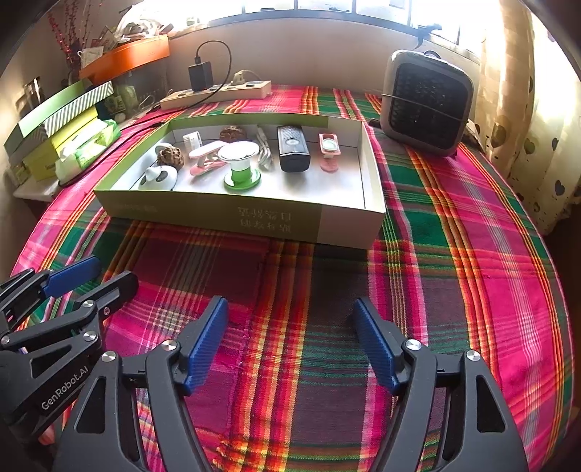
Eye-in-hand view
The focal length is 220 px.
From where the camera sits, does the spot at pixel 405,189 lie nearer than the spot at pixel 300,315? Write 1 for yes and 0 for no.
0
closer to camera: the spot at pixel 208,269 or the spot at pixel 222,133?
The spot at pixel 208,269 sits closer.
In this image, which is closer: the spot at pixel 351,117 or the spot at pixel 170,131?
The spot at pixel 170,131 is closest.
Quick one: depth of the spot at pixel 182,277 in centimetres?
I'd estimate 13.4 cm.
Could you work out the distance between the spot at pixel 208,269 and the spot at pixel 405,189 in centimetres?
I'd say 18.5 cm.
